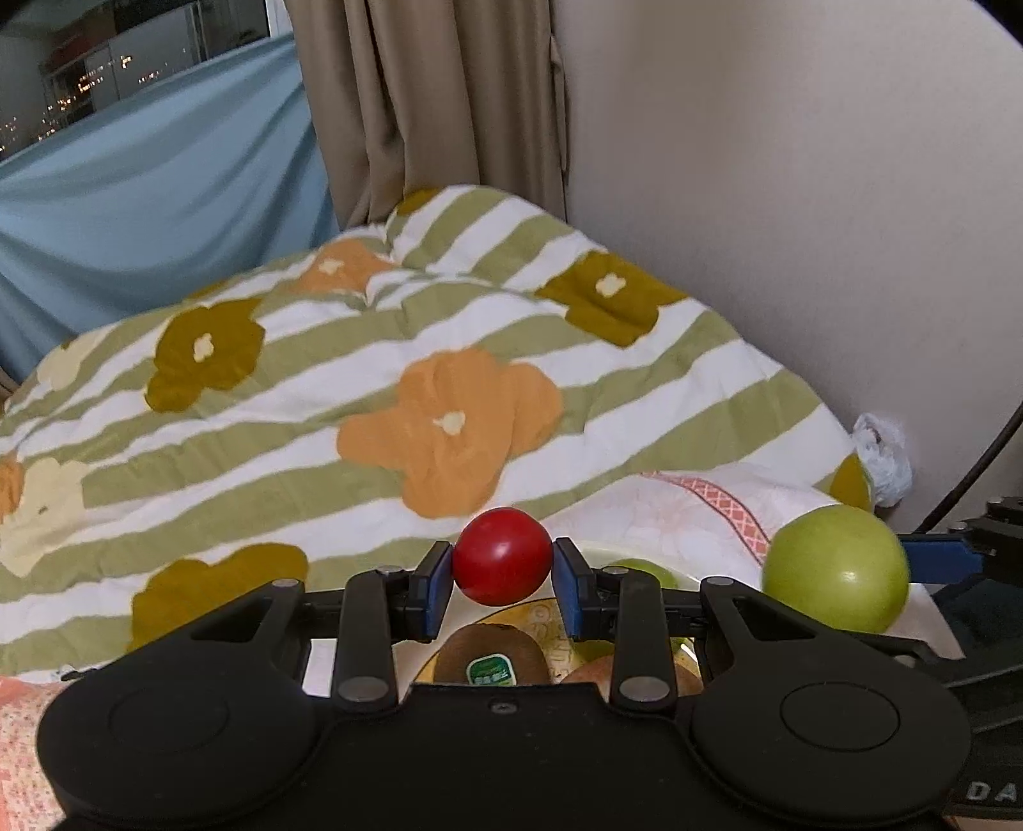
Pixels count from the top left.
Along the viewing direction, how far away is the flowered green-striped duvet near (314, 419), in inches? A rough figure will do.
24 in.
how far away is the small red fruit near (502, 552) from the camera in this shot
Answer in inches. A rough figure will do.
5 in.
